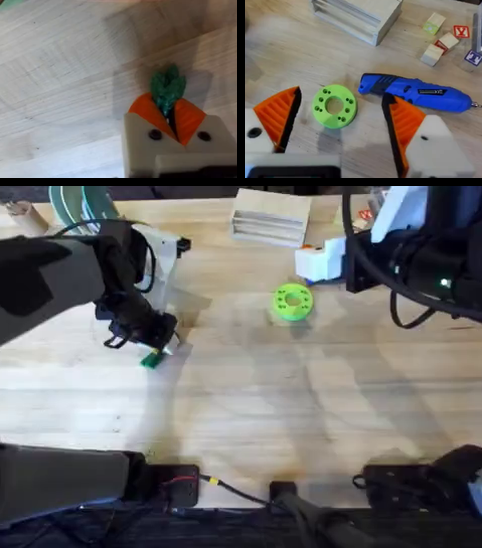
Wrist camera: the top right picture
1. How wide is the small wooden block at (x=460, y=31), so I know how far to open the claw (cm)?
Somewhere near 3.2 centimeters.
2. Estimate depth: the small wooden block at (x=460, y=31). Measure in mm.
Looks like 385 millimeters.
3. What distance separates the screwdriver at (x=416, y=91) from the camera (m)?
The depth is 0.333 meters.
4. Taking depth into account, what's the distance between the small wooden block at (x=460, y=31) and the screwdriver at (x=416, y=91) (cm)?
~17.7 centimeters
